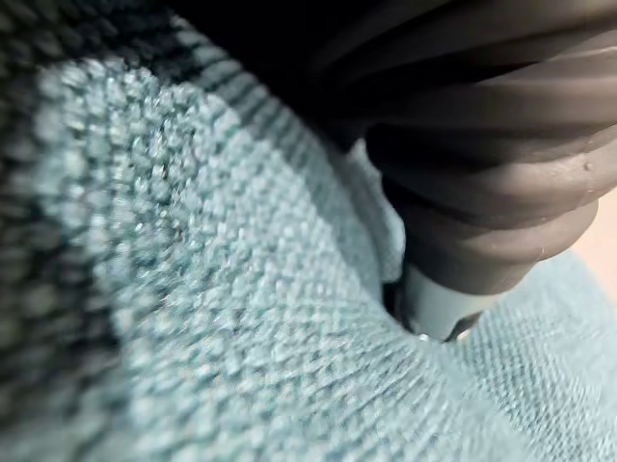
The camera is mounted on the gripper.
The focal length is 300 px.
- How far does the camera sit from the surface at (10, 278)? I need it in cm. A rough figure will do. Don't use digits.
- four centimetres
- How far is the surface at (75, 112) from where the picture was taken? I need it in cm. A rough figure will do. Don't use digits.
- five centimetres
- What's the distance between the surface at (49, 250) and the surface at (75, 112)? I need it in cm. A rough figure will do. Don't use digits.
- two centimetres
